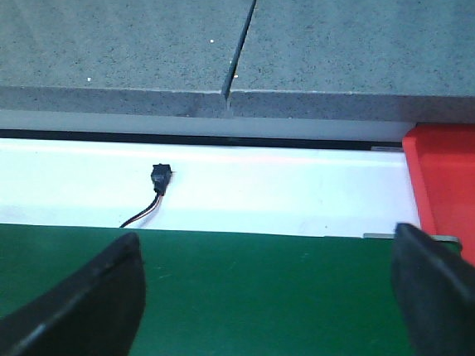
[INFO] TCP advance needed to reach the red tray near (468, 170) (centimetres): 34.5
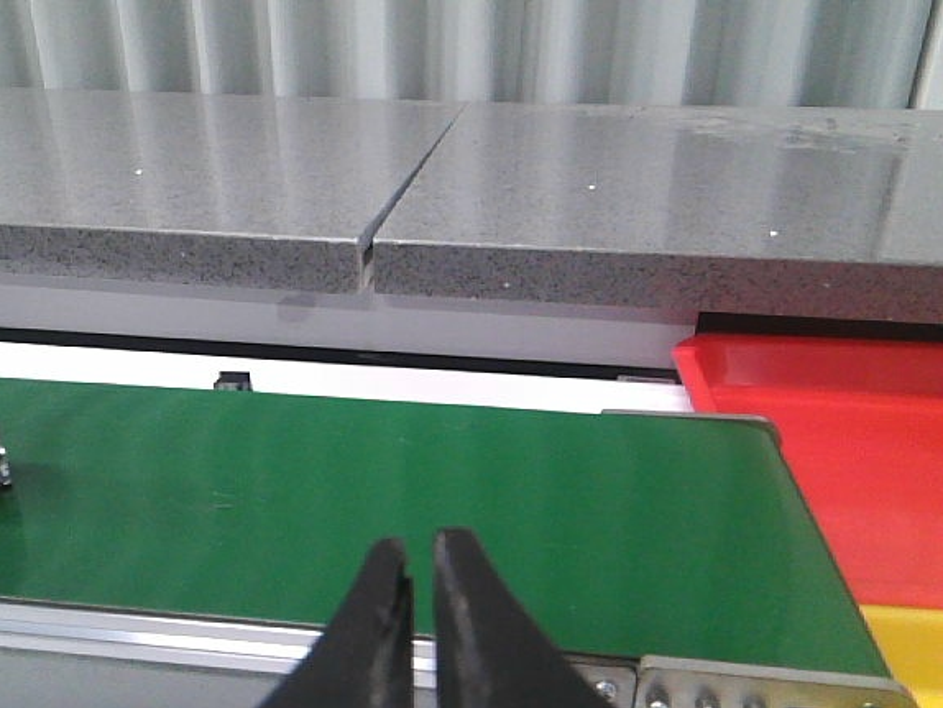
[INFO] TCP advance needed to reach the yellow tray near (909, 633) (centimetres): 16.6
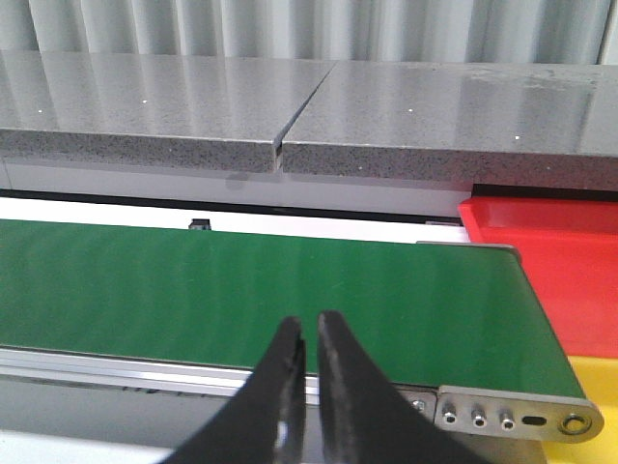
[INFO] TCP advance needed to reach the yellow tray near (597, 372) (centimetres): 16.8
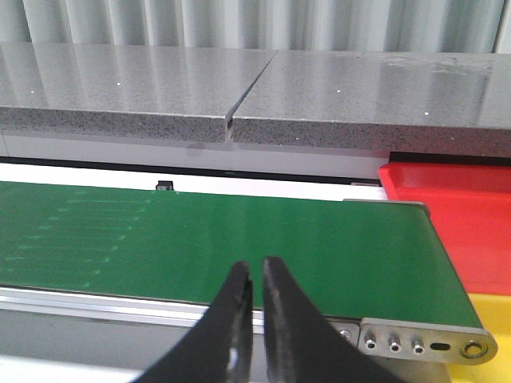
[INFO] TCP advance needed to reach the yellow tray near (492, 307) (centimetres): 16.9
